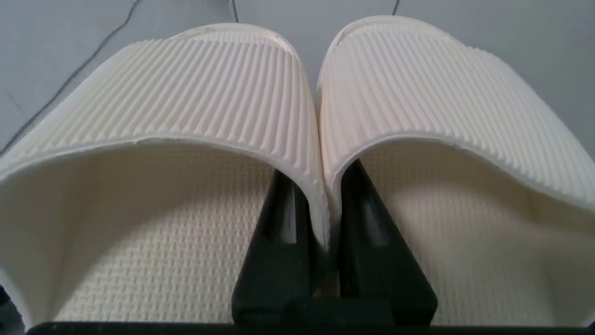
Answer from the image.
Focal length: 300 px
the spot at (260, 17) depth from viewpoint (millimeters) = 514
